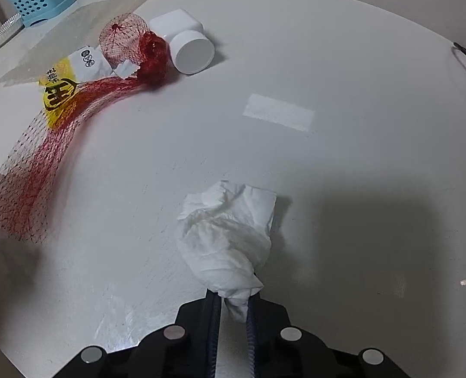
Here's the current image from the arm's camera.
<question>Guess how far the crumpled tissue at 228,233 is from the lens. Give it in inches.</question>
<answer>4.7 inches</answer>
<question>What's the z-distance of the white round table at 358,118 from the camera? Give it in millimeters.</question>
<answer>187 millimeters</answer>
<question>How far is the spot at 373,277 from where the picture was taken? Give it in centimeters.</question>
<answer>13.7 centimeters</answer>
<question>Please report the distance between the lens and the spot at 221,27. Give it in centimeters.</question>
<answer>25.4 centimeters</answer>
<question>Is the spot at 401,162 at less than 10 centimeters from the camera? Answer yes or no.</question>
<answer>no</answer>
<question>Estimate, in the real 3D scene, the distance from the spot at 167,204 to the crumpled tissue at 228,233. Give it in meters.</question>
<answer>0.063 meters</answer>
